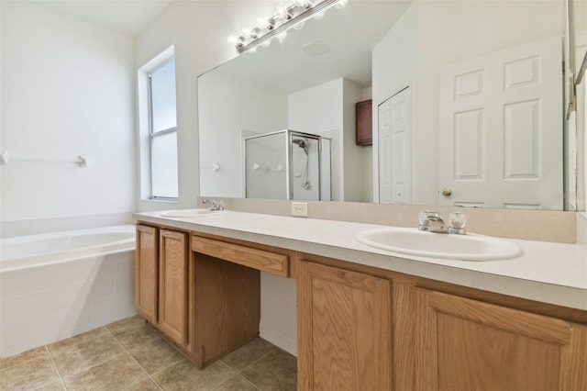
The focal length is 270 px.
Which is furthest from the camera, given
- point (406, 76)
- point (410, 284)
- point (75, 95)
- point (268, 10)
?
point (75, 95)

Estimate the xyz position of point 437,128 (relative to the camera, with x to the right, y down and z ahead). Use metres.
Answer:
(0.59, -0.28, 1.11)

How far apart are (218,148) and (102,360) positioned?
1539 millimetres

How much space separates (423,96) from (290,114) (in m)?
0.77

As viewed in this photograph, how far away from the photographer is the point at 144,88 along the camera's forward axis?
3.13 m

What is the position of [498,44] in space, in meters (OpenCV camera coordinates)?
(0.74, -0.55, 0.97)

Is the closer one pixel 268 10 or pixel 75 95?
pixel 268 10

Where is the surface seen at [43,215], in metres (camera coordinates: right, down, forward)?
(-2.37, 0.19, 2.54)

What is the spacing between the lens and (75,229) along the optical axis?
272cm

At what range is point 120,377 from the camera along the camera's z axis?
4.70 feet

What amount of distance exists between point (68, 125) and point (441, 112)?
3270mm

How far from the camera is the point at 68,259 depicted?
1.89 m

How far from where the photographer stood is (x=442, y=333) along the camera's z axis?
0.65 metres

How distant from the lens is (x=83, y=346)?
5.69 ft

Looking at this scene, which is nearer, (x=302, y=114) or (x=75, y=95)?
(x=302, y=114)

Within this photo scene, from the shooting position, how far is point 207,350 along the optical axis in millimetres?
1548

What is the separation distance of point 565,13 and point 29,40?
12.3 feet

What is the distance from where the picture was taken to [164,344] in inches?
68.9

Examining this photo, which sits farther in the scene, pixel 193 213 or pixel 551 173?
pixel 193 213

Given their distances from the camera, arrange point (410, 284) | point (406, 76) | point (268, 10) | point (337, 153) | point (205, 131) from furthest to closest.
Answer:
point (205, 131)
point (268, 10)
point (337, 153)
point (406, 76)
point (410, 284)

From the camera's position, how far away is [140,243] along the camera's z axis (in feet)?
6.19

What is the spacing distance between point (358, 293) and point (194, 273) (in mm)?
1007

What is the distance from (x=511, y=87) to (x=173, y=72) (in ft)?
9.72
